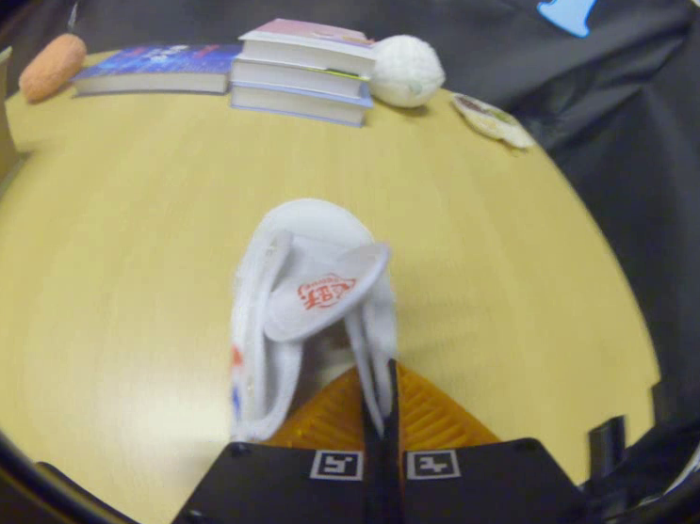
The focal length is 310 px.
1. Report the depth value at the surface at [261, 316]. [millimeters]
121
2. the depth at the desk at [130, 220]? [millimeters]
191
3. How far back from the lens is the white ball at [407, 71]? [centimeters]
32.9
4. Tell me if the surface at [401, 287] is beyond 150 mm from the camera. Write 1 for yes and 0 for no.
1
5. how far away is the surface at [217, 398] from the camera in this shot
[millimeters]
142
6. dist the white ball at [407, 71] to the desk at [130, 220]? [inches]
14.8
